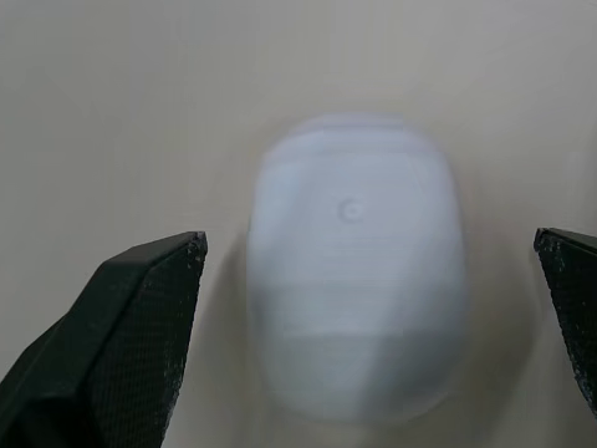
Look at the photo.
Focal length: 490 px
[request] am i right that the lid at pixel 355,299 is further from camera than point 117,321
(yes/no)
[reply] yes
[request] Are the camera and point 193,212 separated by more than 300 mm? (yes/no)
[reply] no
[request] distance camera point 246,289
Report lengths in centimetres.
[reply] 10.4
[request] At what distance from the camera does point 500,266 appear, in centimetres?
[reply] 10.2
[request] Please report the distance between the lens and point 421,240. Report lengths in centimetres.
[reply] 8.7
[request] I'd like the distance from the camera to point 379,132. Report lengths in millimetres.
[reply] 103
